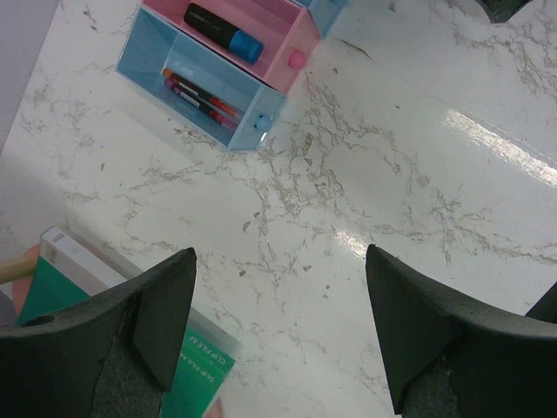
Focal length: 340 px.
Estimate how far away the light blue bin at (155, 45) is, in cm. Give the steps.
Physical span ≈ 18.1 cm
Edge pixels: (127, 42), (268, 129)
Span in pixels = √((268 − 127)² + (129 − 42)²) = 166 px
Distance = focal length × physical span / span in pixels = 340 × 18.1 / 166 = 37.1 cm
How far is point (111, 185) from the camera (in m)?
0.478
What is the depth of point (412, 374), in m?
0.094
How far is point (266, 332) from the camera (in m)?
0.441
